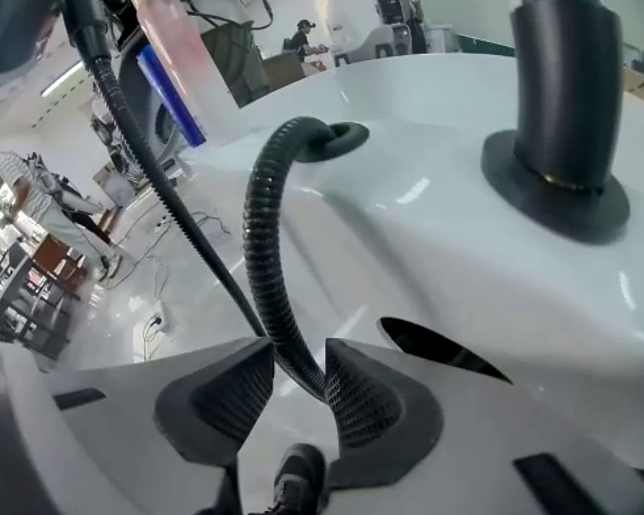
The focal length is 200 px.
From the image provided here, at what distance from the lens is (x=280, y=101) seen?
21.58 inches

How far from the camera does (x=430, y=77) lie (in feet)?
1.442

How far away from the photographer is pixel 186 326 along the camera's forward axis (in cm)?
77.8

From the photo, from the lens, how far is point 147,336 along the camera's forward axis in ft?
2.554

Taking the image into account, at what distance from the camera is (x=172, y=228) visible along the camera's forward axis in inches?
56.01

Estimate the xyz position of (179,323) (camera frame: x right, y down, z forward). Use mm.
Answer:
(-677, 330, 801)

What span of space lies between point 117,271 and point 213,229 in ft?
3.936

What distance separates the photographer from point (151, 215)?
1848mm

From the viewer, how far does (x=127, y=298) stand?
1019 millimetres

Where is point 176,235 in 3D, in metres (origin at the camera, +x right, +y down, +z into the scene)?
(-1.146, -0.163, 1.328)

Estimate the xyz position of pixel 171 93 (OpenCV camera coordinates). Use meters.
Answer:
(-0.225, -0.250, 0.195)

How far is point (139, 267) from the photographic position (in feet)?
3.947

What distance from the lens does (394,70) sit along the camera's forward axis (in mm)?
491

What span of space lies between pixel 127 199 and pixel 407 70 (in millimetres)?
5499

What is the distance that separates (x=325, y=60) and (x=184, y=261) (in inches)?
173.08

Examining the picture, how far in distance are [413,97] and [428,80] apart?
0.245 ft

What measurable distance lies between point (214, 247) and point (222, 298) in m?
0.404
